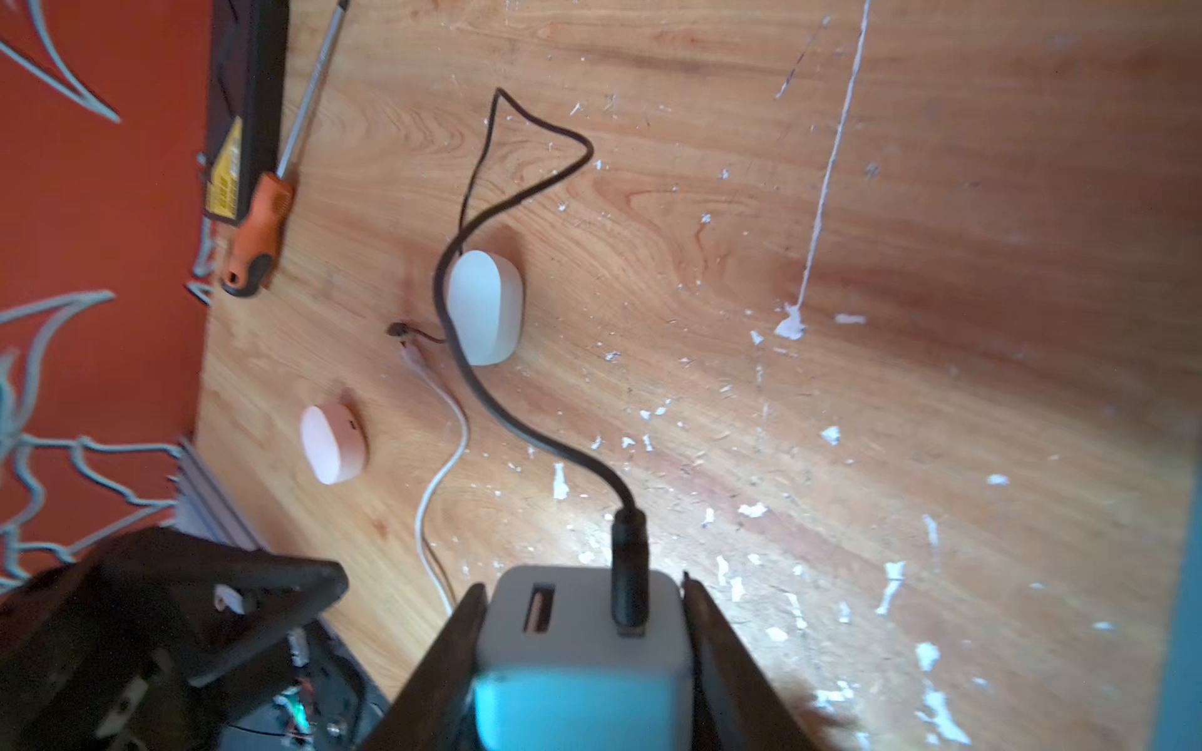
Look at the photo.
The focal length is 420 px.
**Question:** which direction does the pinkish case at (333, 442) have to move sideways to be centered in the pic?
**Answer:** right

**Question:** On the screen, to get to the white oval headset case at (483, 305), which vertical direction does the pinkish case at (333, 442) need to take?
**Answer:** up

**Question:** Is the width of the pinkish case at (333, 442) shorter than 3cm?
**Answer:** No.

